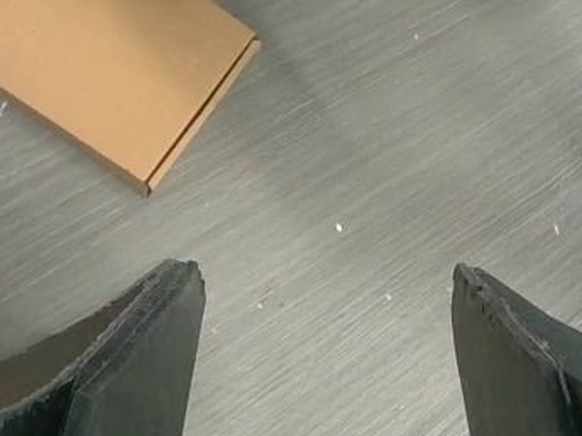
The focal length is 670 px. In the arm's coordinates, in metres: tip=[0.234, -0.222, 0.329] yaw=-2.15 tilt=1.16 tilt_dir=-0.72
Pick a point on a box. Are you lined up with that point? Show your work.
Box: pixel (107, 46)
Spot straight below the gripper: (189, 338)
Gap right in the image ≈ -0.065 m
Gap up in the image ≈ 0.182 m
Image right, in the arm's axes = (cos(yaw), sin(yaw)) = (cos(-2.15), sin(-2.15)) = (-0.547, -0.837)
Image up, in the arm's axes = (-sin(yaw), cos(yaw)) = (0.837, -0.547)
Move = gap right × image right + gap up × image up = -0.065 × (-0.547, -0.837) + 0.182 × (0.837, -0.547) = (0.188, -0.045) m
Goal = tip + move = (0.234, -0.222) + (0.188, -0.045) = (0.422, -0.267) m
Distance to move = √(0.188² + (-0.045)²) = 0.193 m
Lined up (within 0.02 m)? 0.193 ≥ 0.02, so no
